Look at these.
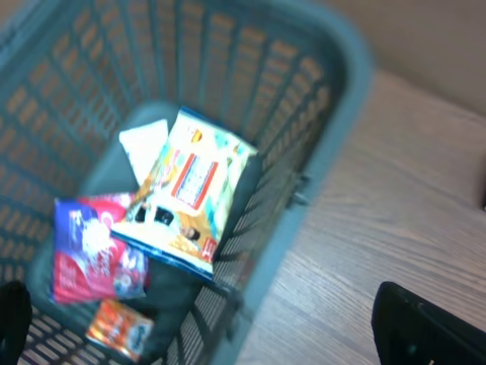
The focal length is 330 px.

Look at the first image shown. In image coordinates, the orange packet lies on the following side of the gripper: left.
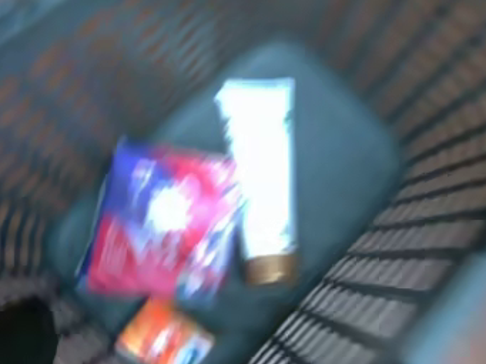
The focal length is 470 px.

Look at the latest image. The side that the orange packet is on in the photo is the left.
